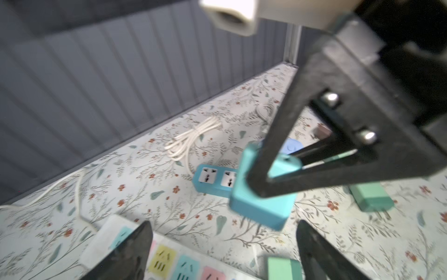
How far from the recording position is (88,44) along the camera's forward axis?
363mm

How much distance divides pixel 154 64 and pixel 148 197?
34.4 centimetres

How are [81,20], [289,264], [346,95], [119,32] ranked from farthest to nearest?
[119,32] > [81,20] > [289,264] > [346,95]

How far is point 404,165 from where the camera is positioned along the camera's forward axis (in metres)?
0.06

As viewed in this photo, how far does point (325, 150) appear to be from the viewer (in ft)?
0.37

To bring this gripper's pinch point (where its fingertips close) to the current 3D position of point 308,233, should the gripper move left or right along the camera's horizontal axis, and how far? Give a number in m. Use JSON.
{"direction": "right", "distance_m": 0.044}

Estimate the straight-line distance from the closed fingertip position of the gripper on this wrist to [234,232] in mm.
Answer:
216

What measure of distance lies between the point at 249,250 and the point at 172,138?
0.34 m

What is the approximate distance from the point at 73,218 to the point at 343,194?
0.57m

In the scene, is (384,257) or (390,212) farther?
(390,212)

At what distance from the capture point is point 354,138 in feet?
0.24

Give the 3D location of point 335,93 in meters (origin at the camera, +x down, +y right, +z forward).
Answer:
(-0.018, 0.046, 0.065)

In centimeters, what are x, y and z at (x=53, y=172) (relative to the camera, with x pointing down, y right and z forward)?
(8.9, -49.8, 45.7)

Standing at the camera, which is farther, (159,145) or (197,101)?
(197,101)

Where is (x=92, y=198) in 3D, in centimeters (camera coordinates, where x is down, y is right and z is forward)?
(13.0, -31.2, 37.3)

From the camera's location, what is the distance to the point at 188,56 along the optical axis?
499 mm

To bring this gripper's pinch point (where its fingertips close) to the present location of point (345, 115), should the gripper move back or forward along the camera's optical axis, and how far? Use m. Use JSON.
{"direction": "back", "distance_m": 0.028}

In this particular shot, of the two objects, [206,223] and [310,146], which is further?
[206,223]

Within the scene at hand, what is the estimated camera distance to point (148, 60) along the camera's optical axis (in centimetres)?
44.3

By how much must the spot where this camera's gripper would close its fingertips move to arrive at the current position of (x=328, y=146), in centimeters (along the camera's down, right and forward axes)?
(-4.7, 7.6, 1.8)

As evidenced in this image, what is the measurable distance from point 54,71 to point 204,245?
479mm

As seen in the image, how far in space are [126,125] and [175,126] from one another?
0.16m

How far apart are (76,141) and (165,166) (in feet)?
0.93

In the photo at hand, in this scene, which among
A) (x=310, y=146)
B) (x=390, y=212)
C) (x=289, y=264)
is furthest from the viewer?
(x=390, y=212)

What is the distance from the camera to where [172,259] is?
0.24m

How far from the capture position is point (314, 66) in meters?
0.06

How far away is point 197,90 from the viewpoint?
578 mm
